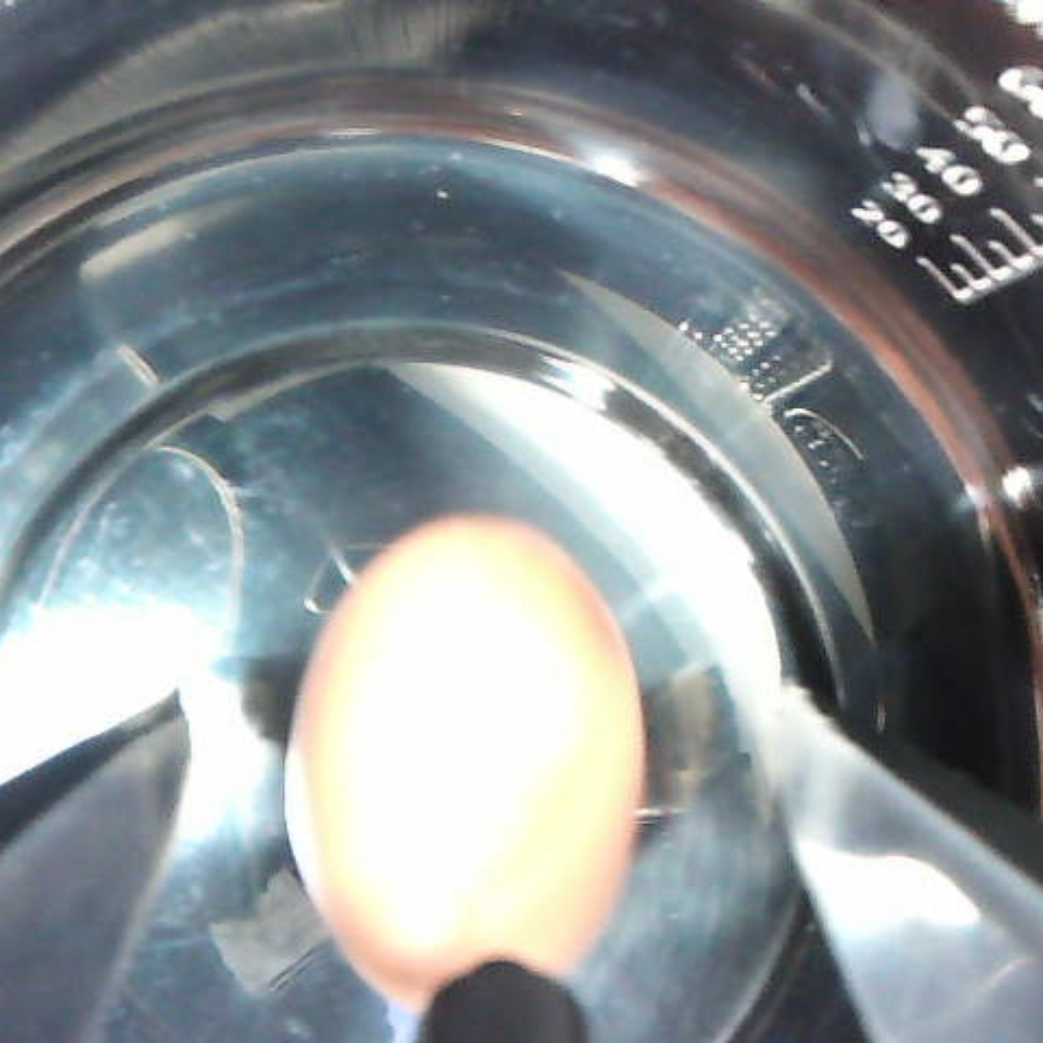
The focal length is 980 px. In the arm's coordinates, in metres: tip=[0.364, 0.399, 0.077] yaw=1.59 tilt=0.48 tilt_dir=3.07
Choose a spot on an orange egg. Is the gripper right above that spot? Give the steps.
Orange egg: at (470, 750)
Going straight down, the gripper lands at: (485, 707)
Gap right in the picture ≈ -0.003 m
Gap up in the picture ≈ -0.002 m
Picture right, in the arm's axes = (cos(yaw), sin(yaw)) = (cos(1.59), sin(1.59)) = (-0.019, 1.000)
Picture up, in the arm's axes = (-sin(yaw), cos(yaw)) = (-1.000, -0.019)
Move = gap right × picture right + gap up × picture up = -0.003 × (-0.019, 1.000) + (-0.002) × (-1.000, -0.019) = (0.002, -0.003) m
Target = tip + move = (0.364, 0.399) + (0.002, -0.003) = (0.366, 0.396) m
Length of the move = √(0.002² + (-0.003)²) = 0.004 m
Lined up (within 0.02 m)? 0.004 < 0.02, so yes
